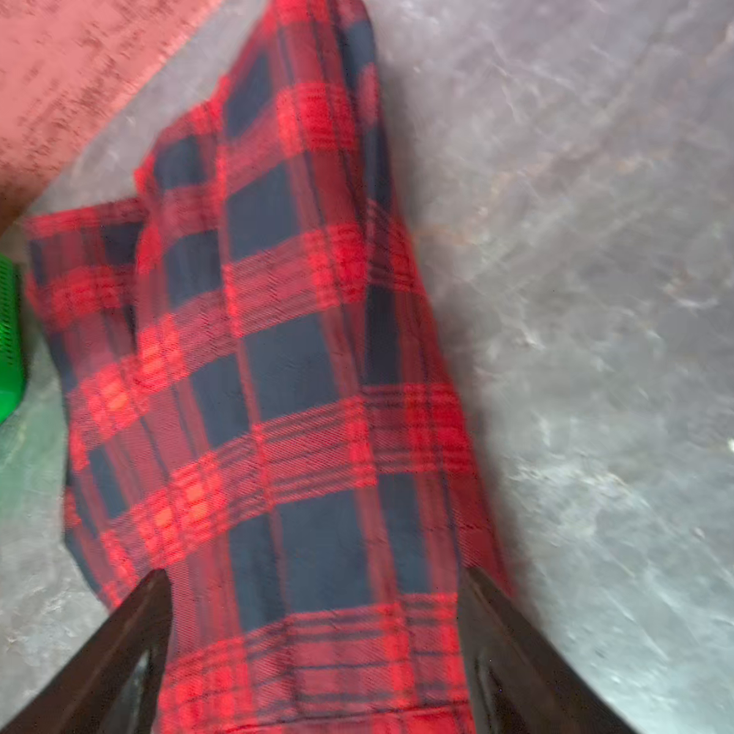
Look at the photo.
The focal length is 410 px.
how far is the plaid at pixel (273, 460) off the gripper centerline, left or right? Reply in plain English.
To be in line with the plaid at pixel (273, 460), the fingertips should slide 0.015 m to the left.
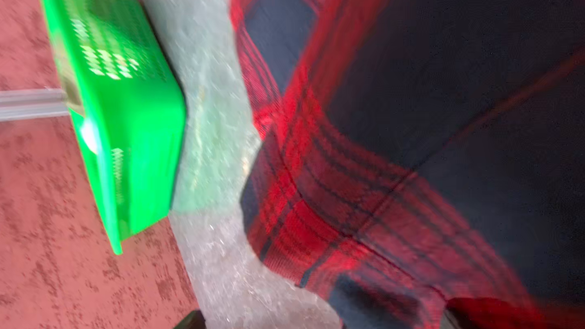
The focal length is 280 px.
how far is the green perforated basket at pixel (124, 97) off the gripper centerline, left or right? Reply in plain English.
To be in line with the green perforated basket at pixel (124, 97), the fingertips should slide 0.193 m to the left.
